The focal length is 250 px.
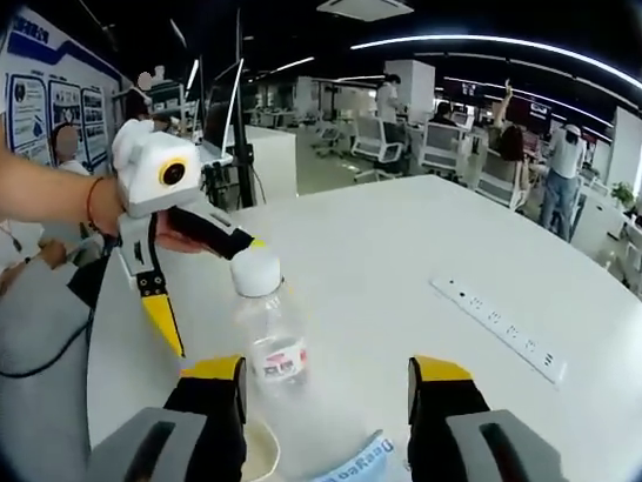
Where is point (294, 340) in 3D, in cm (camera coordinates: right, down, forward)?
(-1.9, 7.3, 17.2)

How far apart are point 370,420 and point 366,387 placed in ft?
0.135

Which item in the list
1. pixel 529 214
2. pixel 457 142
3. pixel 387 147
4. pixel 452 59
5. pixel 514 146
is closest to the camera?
pixel 514 146

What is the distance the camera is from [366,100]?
14.966ft

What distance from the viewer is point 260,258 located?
0.496 feet

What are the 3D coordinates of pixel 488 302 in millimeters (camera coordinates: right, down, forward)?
(282, 102, 340)

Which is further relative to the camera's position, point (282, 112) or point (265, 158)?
point (282, 112)

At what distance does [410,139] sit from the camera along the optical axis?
304.3cm

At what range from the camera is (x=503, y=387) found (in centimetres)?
20.7

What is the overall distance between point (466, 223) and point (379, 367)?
49.9cm

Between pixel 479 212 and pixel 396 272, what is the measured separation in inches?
18.21

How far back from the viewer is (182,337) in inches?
11.15

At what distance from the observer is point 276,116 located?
4.830 metres

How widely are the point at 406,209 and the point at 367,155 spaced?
2.555m

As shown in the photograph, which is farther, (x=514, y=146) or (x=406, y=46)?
(x=406, y=46)

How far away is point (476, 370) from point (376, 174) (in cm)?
323.9

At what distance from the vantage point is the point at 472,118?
269.6cm

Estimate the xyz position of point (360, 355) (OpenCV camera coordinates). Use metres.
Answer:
(0.048, 0.139, 0.276)

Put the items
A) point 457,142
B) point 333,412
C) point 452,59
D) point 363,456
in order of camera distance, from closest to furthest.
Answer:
point 363,456, point 333,412, point 457,142, point 452,59

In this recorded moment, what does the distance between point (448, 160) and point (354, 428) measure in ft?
9.976

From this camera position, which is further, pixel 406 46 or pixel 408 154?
pixel 406 46

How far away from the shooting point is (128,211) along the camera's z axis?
16.5 cm

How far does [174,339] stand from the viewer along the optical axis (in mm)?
141
